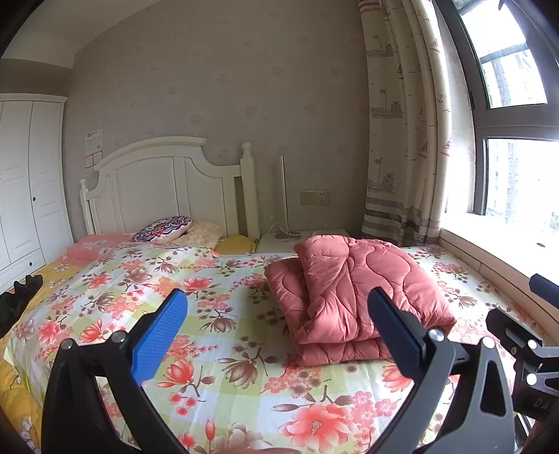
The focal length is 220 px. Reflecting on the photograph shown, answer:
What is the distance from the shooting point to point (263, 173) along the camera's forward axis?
1289 mm

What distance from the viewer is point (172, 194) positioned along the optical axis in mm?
1307

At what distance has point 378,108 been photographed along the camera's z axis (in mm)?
930

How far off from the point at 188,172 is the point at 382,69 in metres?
1.29

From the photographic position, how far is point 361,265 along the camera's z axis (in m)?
0.34

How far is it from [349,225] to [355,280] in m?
1.11

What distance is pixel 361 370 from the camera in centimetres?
25.4

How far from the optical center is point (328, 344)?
0.27 metres

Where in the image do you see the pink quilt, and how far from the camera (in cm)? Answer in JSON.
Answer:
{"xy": [355, 289], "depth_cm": 28.4}

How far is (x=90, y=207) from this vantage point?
1.36 meters

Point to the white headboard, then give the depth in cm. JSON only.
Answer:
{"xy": [158, 183], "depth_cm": 128.9}

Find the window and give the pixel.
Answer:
(512, 138)

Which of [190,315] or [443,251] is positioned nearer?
[190,315]

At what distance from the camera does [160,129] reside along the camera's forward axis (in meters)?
1.23

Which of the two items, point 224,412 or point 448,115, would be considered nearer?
point 224,412

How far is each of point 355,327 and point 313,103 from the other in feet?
4.16

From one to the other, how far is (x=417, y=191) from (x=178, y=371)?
0.94 m

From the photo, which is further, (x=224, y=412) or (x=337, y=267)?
(x=337, y=267)

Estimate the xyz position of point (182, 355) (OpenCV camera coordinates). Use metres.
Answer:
(-0.162, 0.215, 0.296)

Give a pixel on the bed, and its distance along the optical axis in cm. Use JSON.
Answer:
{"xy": [221, 350], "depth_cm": 31.4}

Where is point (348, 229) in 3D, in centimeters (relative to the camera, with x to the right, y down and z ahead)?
(44.0, 1.5, 136.1)
